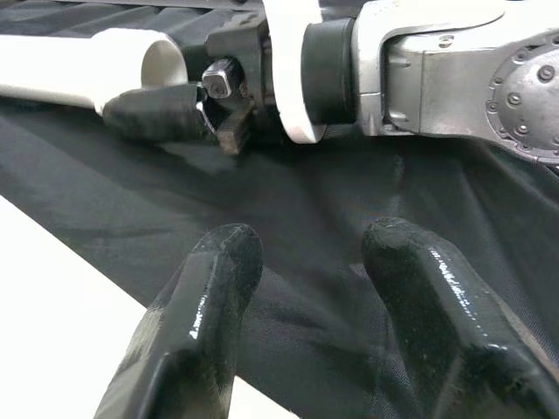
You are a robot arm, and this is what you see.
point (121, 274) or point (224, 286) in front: point (224, 286)
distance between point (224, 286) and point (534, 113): 4.6 inches
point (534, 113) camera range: 4.7 inches
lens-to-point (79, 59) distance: 7.1 inches
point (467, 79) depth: 5.0 inches
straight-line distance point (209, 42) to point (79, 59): 3.1 inches
